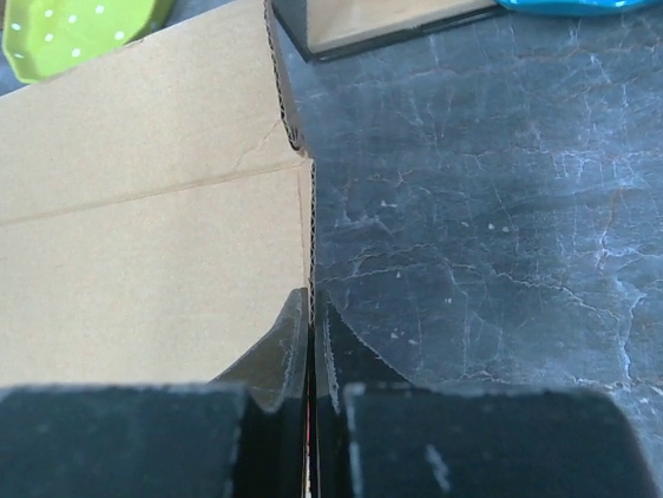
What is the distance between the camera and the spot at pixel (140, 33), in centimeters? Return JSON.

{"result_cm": 34.7}

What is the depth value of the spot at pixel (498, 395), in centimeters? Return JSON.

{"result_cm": 3.4}

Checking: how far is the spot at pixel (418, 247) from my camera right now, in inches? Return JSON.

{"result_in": 10.1}

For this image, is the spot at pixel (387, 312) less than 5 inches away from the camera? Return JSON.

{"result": false}

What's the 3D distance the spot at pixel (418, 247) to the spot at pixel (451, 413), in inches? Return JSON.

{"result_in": 8.9}

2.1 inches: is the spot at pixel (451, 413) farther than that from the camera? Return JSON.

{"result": false}

